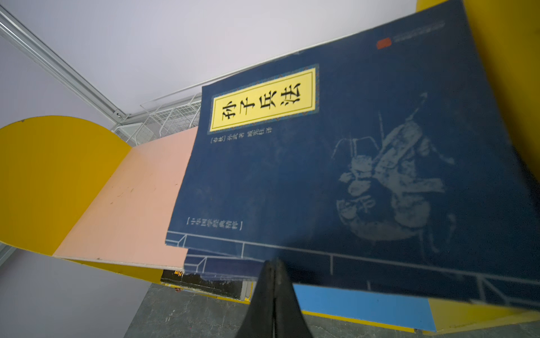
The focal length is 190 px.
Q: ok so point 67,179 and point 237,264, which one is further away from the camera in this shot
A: point 67,179
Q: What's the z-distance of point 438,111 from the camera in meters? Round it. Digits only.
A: 0.09
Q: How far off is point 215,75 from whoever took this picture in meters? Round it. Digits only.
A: 0.41
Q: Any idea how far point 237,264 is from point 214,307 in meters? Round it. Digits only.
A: 0.57
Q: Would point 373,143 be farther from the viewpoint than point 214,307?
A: No.
